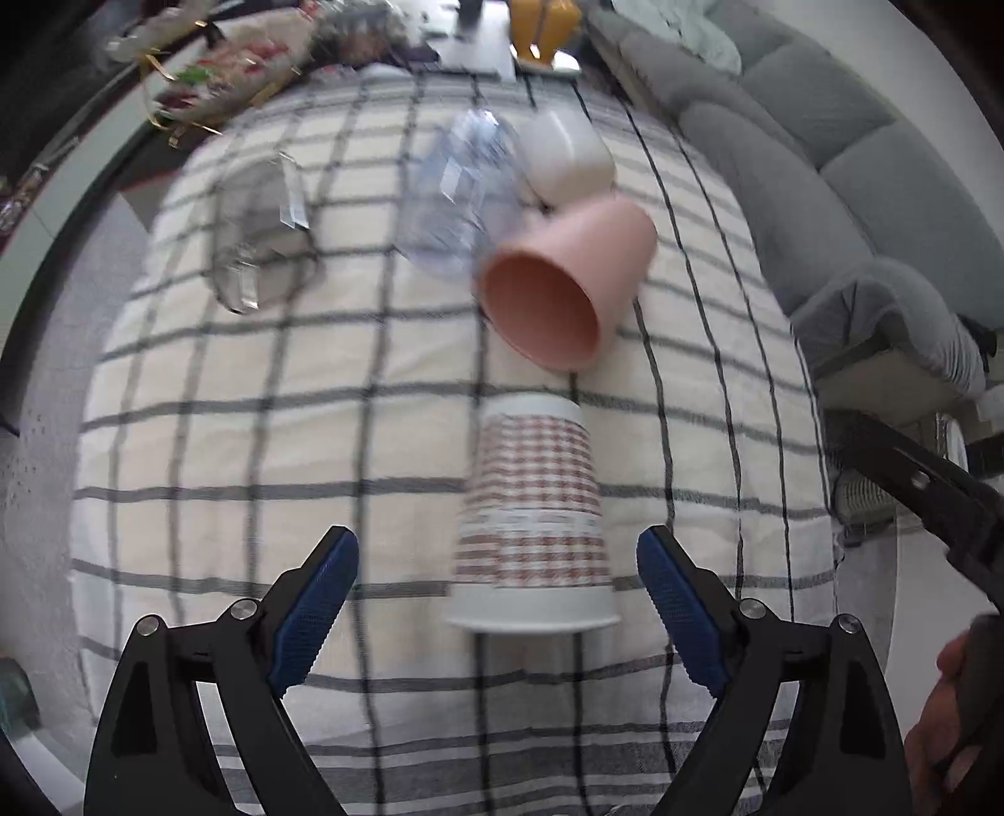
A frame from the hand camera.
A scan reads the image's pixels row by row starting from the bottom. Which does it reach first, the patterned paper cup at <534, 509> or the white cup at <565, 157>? the patterned paper cup
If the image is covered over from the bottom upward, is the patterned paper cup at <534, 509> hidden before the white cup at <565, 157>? yes
